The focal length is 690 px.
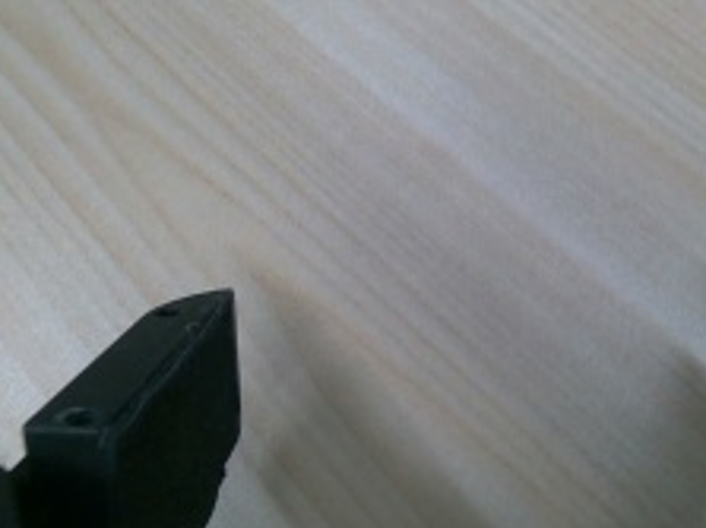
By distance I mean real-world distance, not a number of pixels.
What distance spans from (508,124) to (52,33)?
0.308 ft

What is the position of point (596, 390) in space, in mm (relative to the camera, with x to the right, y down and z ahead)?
(39, 20, 106)

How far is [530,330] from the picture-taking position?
0.111 m

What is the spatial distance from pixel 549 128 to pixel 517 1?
0.094 ft

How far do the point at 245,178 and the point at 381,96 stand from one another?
0.030 m

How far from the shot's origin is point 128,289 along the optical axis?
0.125 m

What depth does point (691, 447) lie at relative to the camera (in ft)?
0.332

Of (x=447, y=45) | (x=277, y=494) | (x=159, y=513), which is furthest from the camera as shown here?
(x=447, y=45)

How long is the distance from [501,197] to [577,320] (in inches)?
0.99

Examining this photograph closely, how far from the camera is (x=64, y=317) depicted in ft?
0.409

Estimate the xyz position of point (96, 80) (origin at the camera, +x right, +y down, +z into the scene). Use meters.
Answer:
(-0.050, -0.036, 0.141)

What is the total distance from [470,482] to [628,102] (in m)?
0.073

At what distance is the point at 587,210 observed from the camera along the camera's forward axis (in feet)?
0.378

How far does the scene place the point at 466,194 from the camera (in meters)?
0.120

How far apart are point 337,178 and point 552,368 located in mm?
50

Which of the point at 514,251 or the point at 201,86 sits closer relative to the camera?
the point at 514,251

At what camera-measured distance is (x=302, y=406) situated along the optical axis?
0.113m

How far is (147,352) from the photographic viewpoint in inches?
3.00

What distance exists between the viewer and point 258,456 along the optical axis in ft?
0.366

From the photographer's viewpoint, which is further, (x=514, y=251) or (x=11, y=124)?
(x=11, y=124)

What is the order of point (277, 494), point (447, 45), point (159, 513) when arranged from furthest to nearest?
1. point (447, 45)
2. point (277, 494)
3. point (159, 513)

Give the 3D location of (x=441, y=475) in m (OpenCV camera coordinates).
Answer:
(0.014, 0.033, 0.106)
